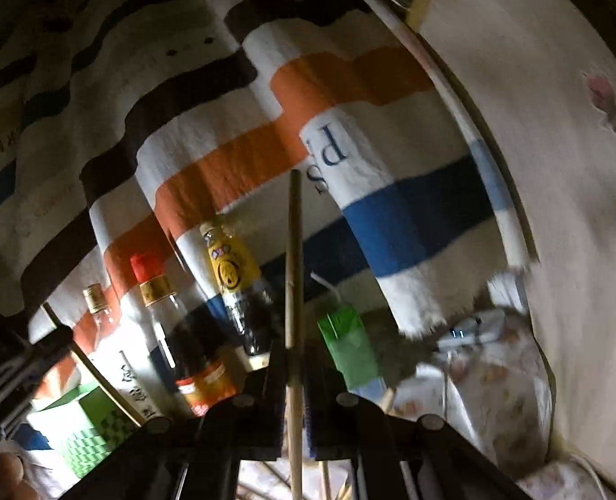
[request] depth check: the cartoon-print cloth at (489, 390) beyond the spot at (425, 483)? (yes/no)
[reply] Yes
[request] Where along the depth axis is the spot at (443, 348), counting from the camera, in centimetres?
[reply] 27.1 centimetres
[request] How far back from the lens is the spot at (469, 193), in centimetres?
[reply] 22.9 centimetres
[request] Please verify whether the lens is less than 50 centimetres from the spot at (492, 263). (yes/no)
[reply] Yes
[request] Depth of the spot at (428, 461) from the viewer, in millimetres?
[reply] 50 millimetres
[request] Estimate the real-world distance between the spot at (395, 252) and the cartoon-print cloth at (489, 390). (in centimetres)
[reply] 20.6 centimetres
